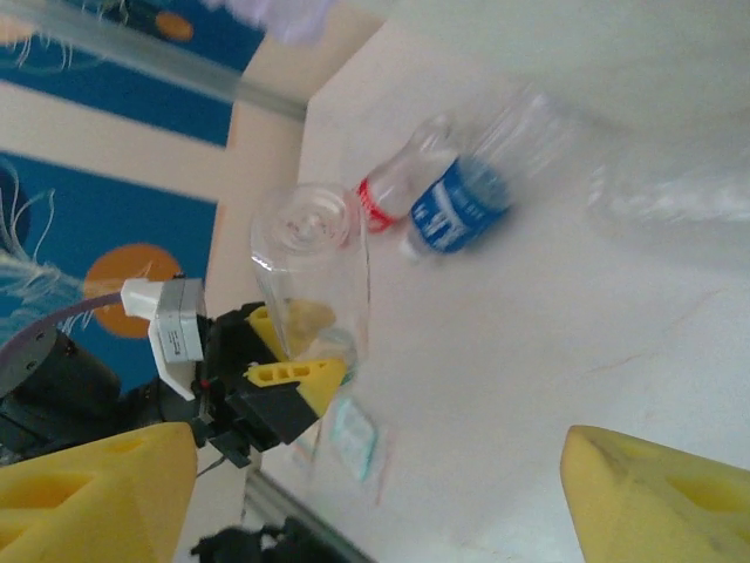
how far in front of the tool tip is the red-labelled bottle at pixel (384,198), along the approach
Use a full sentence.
The axial distance from the jaws to the red-labelled bottle at pixel (384,198) is 41.5 cm.
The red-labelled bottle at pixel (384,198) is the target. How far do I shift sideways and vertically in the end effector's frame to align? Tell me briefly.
It's 0.8 cm right and 7.2 cm down.
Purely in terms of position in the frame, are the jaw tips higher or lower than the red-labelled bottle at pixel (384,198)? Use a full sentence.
In the frame, the jaw tips appear lower than the red-labelled bottle at pixel (384,198).
